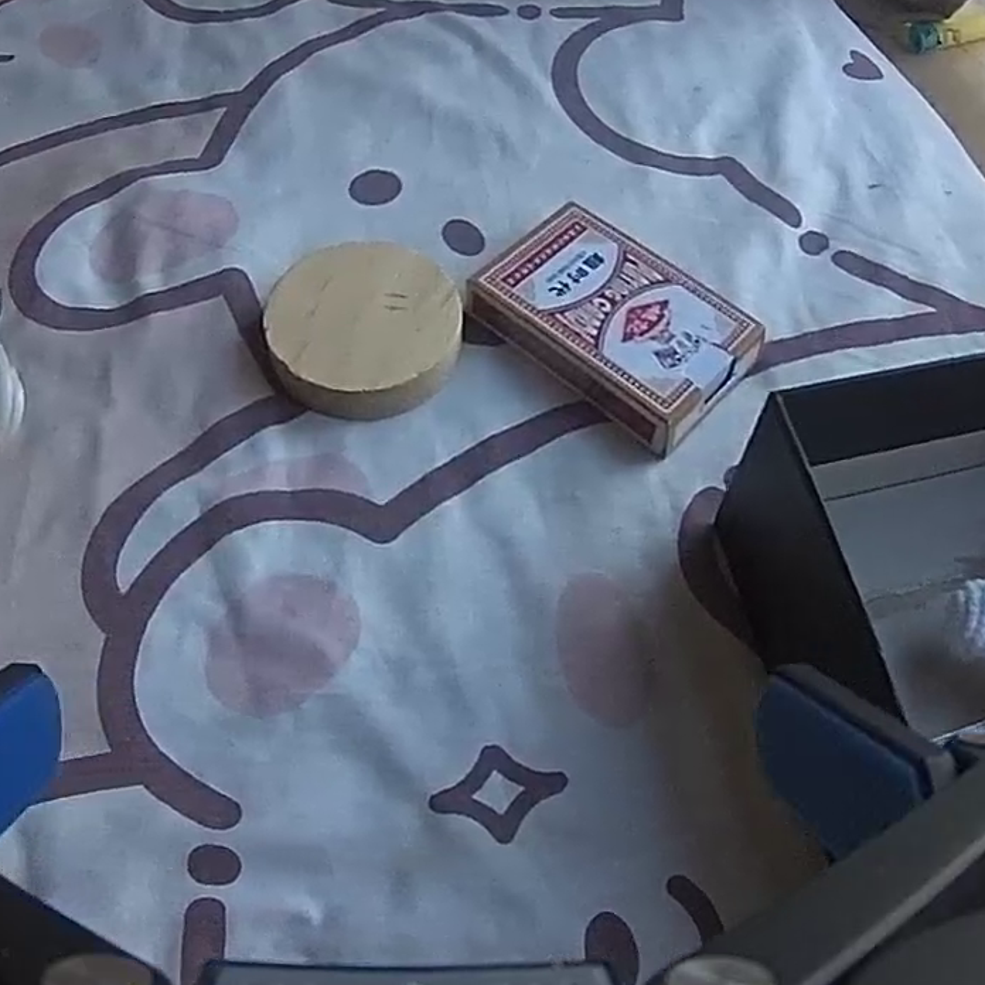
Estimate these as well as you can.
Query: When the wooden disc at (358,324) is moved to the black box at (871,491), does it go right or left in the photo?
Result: Right
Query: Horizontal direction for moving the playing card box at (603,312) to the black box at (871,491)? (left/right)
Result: Right
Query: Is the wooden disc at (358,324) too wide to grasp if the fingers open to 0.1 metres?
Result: No
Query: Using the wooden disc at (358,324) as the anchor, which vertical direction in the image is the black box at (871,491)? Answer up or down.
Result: Down
